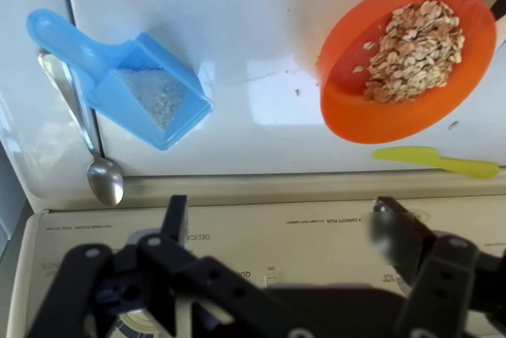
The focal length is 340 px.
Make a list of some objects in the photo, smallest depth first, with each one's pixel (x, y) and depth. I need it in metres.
- rolled oats: [420, 47]; 0.259 m
- blue plastic scoop: [137, 84]; 0.274 m
- orange bowl: [345, 111]; 0.298 m
- silver metal spoon: [105, 179]; 0.343 m
- yellow-green plastic knife: [427, 156]; 0.380 m

